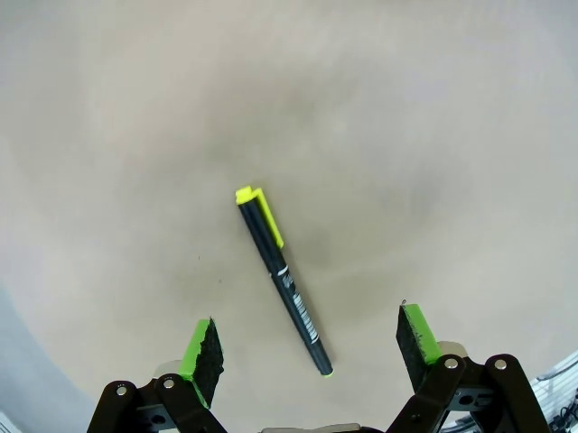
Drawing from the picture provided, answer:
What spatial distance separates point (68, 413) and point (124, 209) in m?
0.283

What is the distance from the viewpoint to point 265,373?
0.695 ft

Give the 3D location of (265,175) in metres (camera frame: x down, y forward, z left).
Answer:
(-0.022, 0.166, 0.011)

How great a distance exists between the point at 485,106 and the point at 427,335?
0.125m

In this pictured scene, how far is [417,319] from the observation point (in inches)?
4.61

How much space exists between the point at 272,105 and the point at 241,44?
0.035 m

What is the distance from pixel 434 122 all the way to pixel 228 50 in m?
0.112

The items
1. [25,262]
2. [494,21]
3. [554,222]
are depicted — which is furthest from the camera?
[25,262]

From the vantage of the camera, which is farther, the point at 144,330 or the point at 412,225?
the point at 144,330

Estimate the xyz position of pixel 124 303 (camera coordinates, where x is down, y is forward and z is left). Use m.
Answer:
(0.057, 0.198, 0.111)

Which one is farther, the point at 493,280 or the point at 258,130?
the point at 493,280

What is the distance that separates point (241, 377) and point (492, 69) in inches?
10.03

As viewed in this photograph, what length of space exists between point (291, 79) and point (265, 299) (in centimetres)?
12.4

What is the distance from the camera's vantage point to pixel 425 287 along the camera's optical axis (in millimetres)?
185

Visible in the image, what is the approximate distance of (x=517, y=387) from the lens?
7.0 cm

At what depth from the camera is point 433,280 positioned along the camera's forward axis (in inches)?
7.20

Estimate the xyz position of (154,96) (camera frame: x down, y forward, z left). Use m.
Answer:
(-0.065, 0.154, 0.069)

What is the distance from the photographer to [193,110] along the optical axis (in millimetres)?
156

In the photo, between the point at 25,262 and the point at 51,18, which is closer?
the point at 51,18

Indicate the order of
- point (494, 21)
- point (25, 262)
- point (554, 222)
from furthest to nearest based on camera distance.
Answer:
1. point (25, 262)
2. point (554, 222)
3. point (494, 21)

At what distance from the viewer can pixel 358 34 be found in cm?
14.1

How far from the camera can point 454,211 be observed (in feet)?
0.553

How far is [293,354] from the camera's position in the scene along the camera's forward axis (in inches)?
8.05
